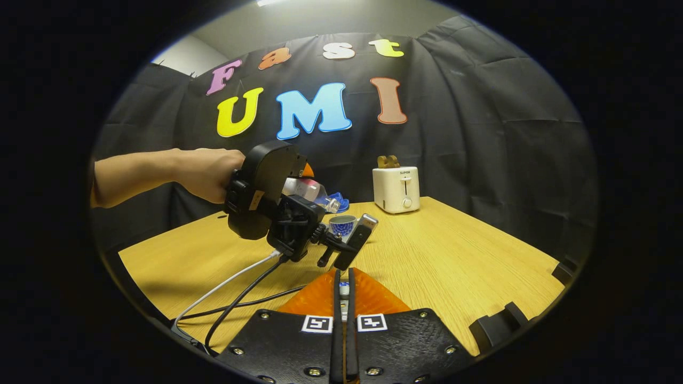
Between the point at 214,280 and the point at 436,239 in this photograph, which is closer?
the point at 214,280

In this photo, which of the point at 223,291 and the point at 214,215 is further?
the point at 214,215

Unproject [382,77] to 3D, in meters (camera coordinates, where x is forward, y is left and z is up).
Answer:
(0.671, -0.213, 0.707)

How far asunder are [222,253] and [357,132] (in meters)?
0.732

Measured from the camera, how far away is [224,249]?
0.341m

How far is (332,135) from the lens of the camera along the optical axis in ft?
2.392

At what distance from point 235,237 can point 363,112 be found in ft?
2.543

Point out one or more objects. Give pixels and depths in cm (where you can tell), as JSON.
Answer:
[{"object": "bottle", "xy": [314, 192]}, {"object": "blue cloth", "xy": [343, 205]}, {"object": "white toaster", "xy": [395, 190], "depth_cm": 52.6}, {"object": "wooden table", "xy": [453, 250], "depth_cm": 24.8}]

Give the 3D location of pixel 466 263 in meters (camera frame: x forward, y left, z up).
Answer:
(0.199, -0.198, -0.121)

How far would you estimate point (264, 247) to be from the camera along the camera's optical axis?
36.2 cm

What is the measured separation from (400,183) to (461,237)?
282 mm

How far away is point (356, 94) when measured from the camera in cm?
69.2

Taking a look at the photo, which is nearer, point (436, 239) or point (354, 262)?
point (354, 262)

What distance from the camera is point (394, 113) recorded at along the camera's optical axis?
71.0 centimetres

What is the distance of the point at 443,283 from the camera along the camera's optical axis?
0.172 meters

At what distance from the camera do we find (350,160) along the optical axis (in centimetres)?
75.0

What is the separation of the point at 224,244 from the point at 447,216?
654 millimetres

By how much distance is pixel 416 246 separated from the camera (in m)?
0.302
